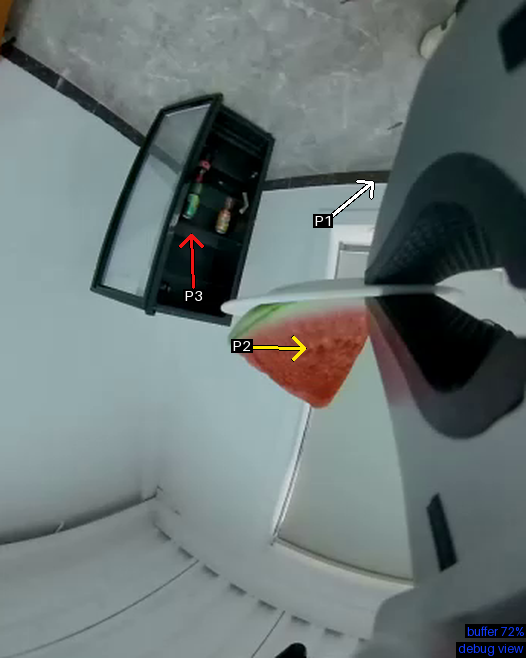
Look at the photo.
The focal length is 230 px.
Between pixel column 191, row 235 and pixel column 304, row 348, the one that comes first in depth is pixel column 304, row 348.
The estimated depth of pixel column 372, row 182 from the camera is 110.0 cm.
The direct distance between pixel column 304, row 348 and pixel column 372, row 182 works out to 143.8 cm.
